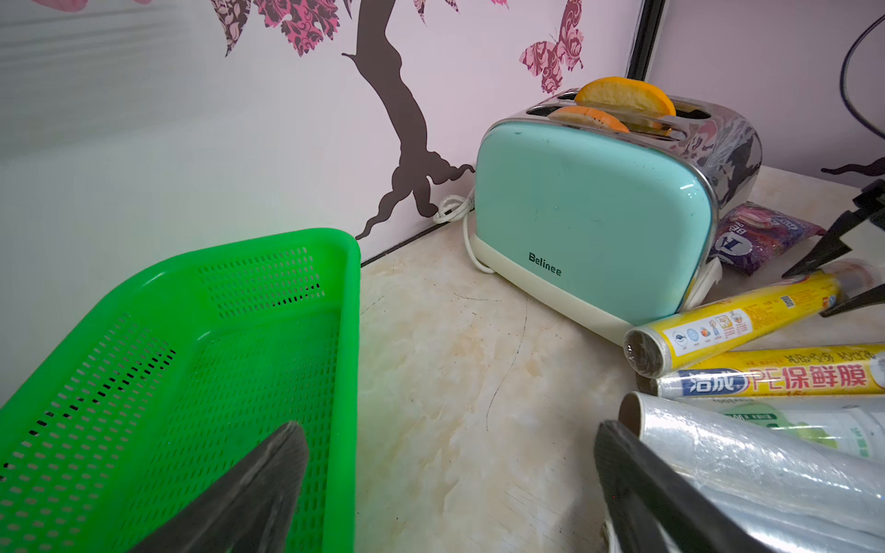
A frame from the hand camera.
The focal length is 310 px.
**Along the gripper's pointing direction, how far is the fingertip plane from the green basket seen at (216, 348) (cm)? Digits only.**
22.8

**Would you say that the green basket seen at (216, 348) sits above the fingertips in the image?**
yes

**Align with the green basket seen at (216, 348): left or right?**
left

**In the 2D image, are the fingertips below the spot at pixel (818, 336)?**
yes

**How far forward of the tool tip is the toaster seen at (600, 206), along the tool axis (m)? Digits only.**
0.206

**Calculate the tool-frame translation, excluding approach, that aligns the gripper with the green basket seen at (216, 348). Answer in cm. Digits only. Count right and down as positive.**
[-27.7, 16.4]

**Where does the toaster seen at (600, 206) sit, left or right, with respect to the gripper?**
right

